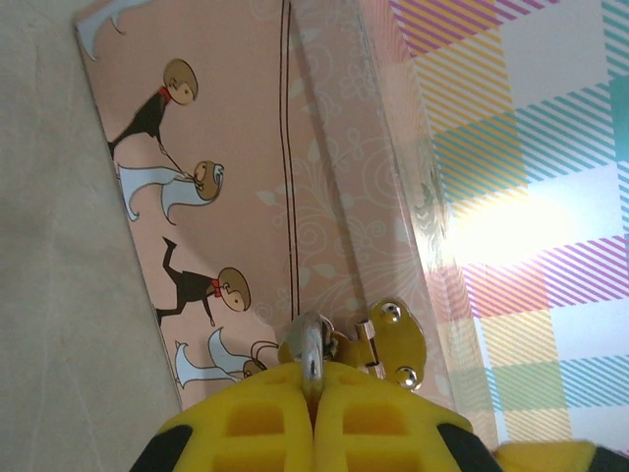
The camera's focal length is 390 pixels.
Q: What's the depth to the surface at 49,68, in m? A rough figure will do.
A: 0.11m
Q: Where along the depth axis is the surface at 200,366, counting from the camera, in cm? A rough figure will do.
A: 12cm
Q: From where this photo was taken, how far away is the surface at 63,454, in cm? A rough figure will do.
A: 9cm
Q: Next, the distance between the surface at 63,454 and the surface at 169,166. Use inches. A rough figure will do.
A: 3in
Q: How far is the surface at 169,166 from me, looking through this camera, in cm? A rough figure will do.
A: 11cm
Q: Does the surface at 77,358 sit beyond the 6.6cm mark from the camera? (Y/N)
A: Y
